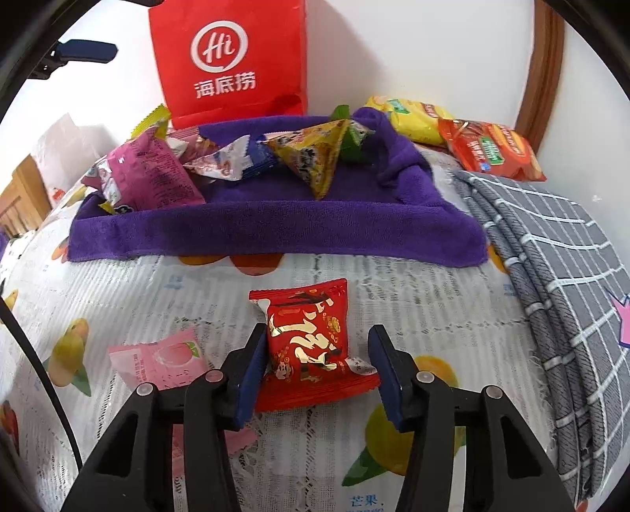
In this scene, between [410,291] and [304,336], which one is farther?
[410,291]

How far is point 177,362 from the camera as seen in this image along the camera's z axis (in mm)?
95

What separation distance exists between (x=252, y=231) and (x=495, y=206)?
198 millimetres

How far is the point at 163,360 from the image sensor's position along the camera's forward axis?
94 millimetres

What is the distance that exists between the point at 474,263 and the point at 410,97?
1.276 feet

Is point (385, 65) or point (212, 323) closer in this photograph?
point (212, 323)

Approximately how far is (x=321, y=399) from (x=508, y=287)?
0.518 ft

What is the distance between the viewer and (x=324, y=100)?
379 millimetres

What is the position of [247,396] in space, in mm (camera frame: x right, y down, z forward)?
(-25, 45, 74)

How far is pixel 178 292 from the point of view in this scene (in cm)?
14.0

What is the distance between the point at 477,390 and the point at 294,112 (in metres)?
0.383

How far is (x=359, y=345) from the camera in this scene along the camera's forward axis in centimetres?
12.2

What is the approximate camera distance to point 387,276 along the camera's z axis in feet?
0.495

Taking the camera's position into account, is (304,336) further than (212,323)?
No

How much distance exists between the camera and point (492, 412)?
0.167 feet

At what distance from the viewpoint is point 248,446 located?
0.086 metres

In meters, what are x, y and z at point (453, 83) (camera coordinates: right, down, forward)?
(0.261, -0.361, 0.315)

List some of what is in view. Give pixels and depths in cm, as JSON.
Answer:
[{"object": "pink peach packet", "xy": [156, 360], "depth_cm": 9.2}, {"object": "red snack packet", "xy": [311, 346], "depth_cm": 10.0}]
